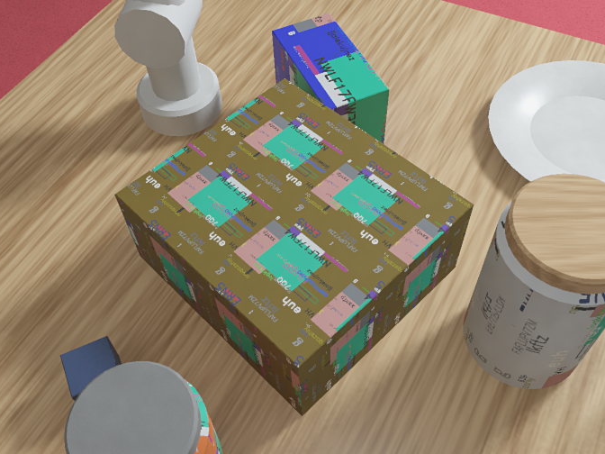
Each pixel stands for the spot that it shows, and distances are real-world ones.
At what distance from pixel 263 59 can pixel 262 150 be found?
0.236 m

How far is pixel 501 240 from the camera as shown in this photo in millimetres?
411

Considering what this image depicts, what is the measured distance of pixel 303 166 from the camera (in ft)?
1.683

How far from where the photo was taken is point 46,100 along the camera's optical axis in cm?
69.7

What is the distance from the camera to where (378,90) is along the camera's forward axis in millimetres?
575

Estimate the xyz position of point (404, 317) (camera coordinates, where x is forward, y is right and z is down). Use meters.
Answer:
(0.531, 0.083, 0.073)

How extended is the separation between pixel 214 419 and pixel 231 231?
0.463ft

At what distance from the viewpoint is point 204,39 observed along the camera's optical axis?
749mm

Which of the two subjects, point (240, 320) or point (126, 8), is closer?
point (240, 320)

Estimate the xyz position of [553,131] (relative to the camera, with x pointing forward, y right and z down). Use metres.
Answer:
(0.642, 0.244, -0.093)

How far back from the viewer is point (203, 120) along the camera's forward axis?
2.132 ft

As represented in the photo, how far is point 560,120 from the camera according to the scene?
650 millimetres

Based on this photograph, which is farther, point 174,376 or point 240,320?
point 240,320

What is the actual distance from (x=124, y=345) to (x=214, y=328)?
74 mm

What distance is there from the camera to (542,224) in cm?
39.5

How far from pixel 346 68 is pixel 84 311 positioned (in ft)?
1.025

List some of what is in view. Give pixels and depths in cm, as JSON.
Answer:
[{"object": "jar", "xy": [555, 278], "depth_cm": 37.9}, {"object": "plate", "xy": [595, 128], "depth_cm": 64.2}, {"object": "box", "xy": [331, 72], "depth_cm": 59.1}]
